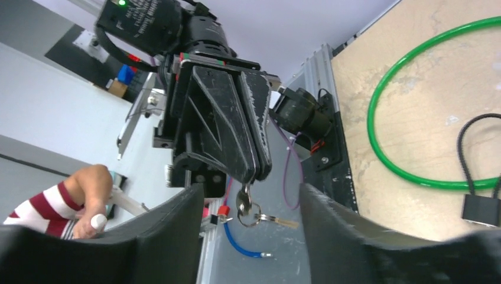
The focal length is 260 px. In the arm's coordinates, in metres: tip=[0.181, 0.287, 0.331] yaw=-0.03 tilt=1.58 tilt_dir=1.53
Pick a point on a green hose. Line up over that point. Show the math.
Green hose: at (484, 183)
Going straight down, the gripper lands at: (251, 190)
Error right in the picture ≈ 0.070 m
Error up in the picture ≈ 0.097 m
Picture right, in the arm's axes = (cos(yaw), sin(yaw)) = (cos(-0.03), sin(-0.03)) = (1.000, -0.030)
Picture up, in the arm's axes = (-sin(yaw), cos(yaw)) = (0.030, 1.000)
Move = error right · picture right + error up · picture up = 0.070 · (1.000, -0.030) + 0.097 · (0.030, 1.000) = (0.073, 0.095) m
Goal = tip + move = (0.181, 0.287) + (0.073, 0.095) = (0.254, 0.382) m
Distance to move = √(0.073² + 0.095²) = 0.120 m
Already lined up (within 0.02 m)? 0.120 ≥ 0.02, so no
